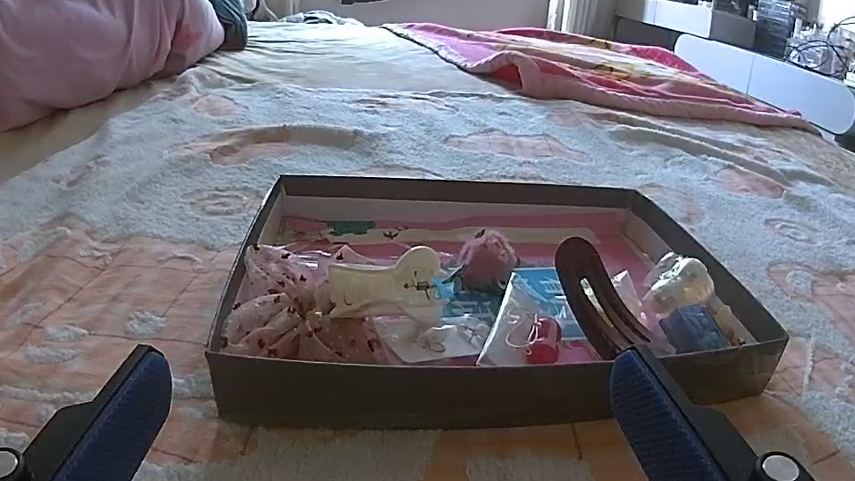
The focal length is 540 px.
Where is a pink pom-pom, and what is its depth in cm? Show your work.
Location: (488, 257)
Endpoints: (460, 282), (511, 244)
Span in the image = sqrt((511 - 460)^2 + (282 - 244)^2) = 64 px
Physical span ≈ 4.0 cm
Distance from the camera = focal length * physical span / span in the image = 540 * 4.0 / 64 = 33.8 cm
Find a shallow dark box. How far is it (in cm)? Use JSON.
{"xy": [263, 392], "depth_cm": 21.9}
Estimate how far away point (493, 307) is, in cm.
32.3
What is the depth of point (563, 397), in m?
0.227
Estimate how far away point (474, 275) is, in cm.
33.2
